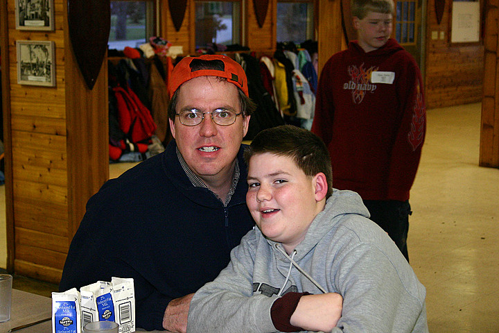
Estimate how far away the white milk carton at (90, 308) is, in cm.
156.2
